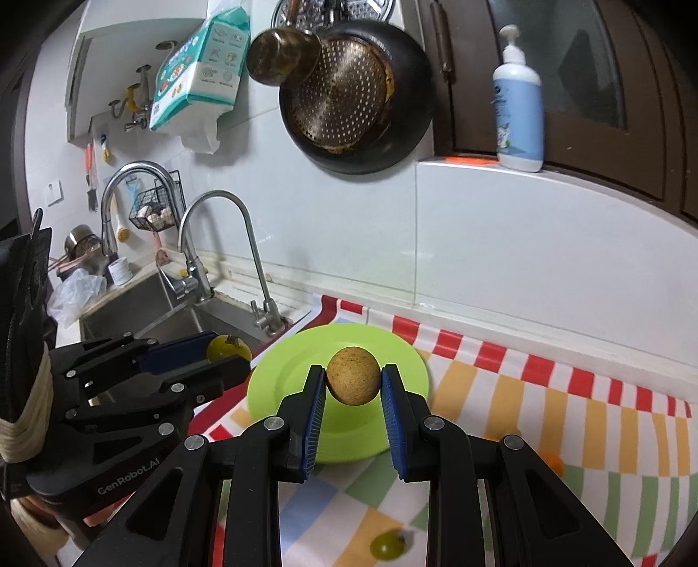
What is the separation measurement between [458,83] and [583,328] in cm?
36.5

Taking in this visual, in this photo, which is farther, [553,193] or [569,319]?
[569,319]

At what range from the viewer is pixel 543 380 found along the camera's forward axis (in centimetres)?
28.0

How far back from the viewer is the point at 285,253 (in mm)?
495

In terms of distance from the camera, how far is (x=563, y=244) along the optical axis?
0.768ft

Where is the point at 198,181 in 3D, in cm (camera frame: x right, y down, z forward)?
(-38.3, -29.6, 54.2)

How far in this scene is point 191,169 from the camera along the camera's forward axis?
1.755 ft

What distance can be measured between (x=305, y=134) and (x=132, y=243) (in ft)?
3.109

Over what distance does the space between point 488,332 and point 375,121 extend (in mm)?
297

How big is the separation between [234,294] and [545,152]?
63.2 centimetres

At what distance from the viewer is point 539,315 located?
29.1cm

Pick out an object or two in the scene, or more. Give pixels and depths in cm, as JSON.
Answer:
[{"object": "rough brown round fruit", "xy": [354, 381], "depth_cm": 10.8}]

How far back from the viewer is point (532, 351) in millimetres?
300

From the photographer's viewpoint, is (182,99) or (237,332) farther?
(237,332)

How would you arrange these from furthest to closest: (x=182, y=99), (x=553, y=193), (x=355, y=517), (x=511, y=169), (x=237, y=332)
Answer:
(x=237, y=332), (x=182, y=99), (x=511, y=169), (x=553, y=193), (x=355, y=517)

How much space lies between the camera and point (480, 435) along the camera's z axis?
240mm

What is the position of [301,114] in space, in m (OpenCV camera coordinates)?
(-0.066, -0.240, 0.282)

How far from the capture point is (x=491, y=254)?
294 millimetres
